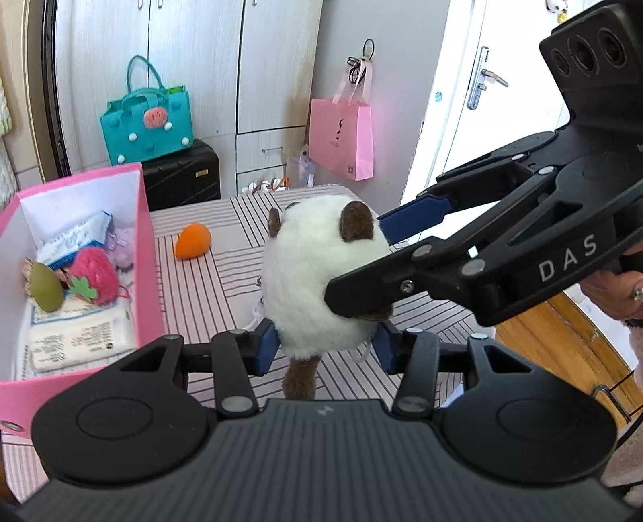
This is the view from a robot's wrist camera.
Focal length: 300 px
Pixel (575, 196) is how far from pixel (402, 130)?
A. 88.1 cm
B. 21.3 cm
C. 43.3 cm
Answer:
A
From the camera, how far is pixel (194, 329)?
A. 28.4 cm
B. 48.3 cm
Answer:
A
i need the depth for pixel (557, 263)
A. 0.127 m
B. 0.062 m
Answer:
B
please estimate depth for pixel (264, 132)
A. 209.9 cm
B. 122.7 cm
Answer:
B
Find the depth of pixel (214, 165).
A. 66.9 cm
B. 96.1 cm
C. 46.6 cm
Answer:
B
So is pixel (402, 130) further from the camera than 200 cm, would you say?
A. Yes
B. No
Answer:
B
